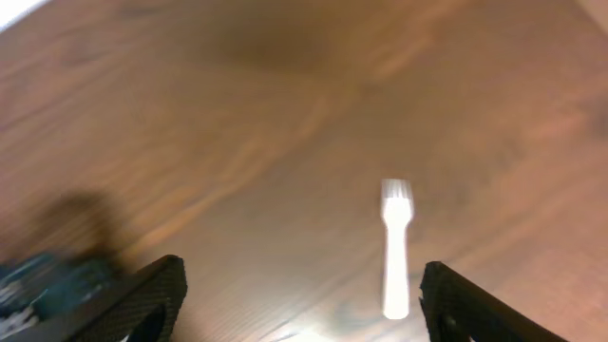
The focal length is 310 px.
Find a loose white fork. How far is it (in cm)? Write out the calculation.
Position in the image: (394, 248)
Opposite edges: (397, 179), (397, 319)
Size in the image = 319 − 179 = 140 px
Real size ≈ 16.1 cm
Depth = focal length × real size ÷ size in the image = 310 × 16.1 ÷ 140 = 35.6 cm
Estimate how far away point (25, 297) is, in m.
0.34
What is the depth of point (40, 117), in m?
0.38
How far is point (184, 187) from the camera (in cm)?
36.9
